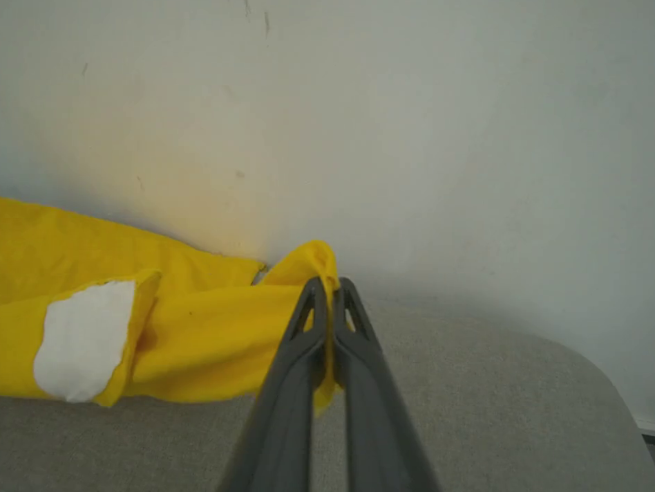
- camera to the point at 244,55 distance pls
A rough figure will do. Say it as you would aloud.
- Twenty-nine centimetres.
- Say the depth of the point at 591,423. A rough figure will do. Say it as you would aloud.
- Twenty-nine centimetres.
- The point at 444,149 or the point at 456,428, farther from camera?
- The point at 444,149.
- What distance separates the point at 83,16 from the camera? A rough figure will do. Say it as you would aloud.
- Twenty-eight centimetres.
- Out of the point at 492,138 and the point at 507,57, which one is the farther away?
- The point at 492,138.
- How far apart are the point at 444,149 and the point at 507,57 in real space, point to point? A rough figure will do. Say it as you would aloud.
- Nine centimetres.
